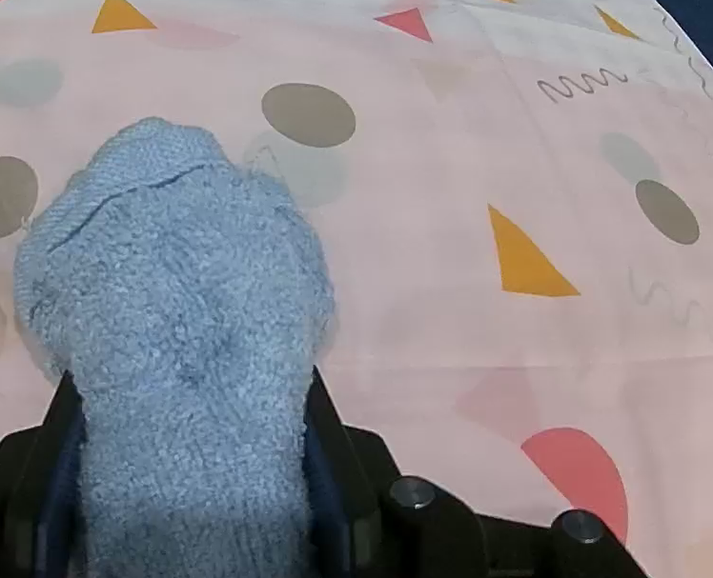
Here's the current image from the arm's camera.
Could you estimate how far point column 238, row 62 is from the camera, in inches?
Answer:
7.7 in.
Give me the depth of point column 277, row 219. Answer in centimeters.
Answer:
11.6 cm.
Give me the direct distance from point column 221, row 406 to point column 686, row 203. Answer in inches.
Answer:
8.1 in.
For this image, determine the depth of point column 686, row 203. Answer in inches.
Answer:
8.4 in.
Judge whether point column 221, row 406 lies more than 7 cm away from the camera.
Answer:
Yes.
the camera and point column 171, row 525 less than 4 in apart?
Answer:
Yes.
